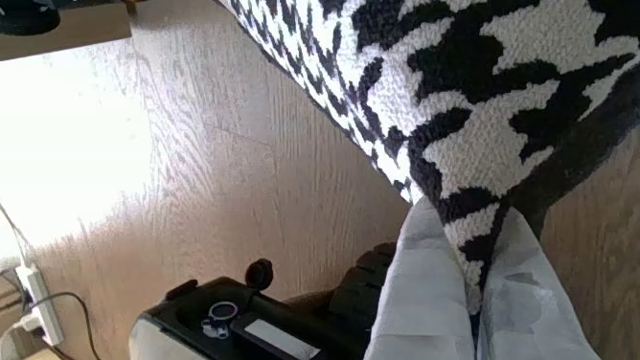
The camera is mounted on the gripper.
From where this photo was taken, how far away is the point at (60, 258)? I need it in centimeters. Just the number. 132
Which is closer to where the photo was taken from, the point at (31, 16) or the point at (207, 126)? point at (31, 16)
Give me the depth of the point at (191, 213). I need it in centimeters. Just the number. 88
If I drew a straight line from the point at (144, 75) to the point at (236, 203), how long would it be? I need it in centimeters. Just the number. 20
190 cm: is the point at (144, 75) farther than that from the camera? no
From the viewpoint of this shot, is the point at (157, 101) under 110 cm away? yes
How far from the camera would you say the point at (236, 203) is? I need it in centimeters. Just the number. 79
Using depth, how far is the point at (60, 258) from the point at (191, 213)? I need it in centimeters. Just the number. 57
